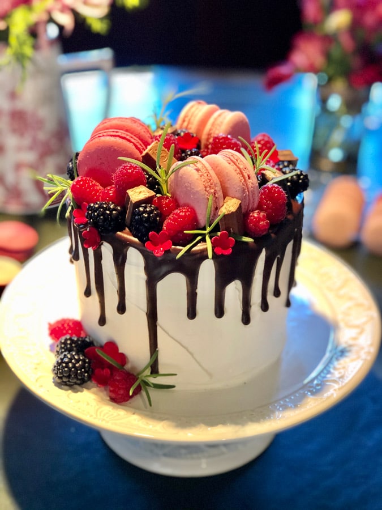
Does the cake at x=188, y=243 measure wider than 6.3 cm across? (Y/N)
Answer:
Y
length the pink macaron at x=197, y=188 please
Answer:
4.4 cm
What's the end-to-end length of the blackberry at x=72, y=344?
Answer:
2.6 cm
